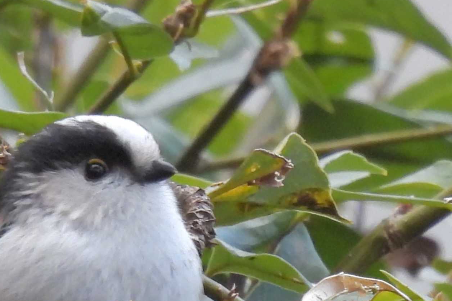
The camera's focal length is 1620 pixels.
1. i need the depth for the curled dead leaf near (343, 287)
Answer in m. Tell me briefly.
Depth: 0.297 metres.
